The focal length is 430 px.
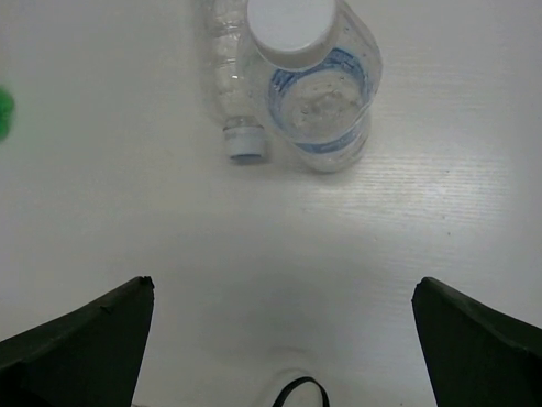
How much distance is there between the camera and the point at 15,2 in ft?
1.40

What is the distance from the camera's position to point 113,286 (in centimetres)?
39.9

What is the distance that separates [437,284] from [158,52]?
34.6cm

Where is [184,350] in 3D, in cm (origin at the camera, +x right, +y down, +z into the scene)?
(-7.7, 13.1, 38.4)

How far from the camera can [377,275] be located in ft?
1.16

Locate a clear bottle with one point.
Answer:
(225, 31)

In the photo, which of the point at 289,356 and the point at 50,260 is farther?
the point at 50,260

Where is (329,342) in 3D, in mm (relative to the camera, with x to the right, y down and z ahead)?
(49, 118, 359)

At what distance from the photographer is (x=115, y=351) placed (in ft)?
0.38

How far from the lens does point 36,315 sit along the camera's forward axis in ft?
1.36

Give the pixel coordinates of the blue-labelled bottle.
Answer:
(316, 76)

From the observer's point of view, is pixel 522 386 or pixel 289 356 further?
pixel 289 356

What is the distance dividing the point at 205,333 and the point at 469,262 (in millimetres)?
233

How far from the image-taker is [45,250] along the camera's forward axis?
16.30 inches

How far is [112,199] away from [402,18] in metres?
0.30

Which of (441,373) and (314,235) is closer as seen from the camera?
(441,373)

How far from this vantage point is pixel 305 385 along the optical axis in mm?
362

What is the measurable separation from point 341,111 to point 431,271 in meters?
0.20

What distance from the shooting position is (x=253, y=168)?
37.6 centimetres
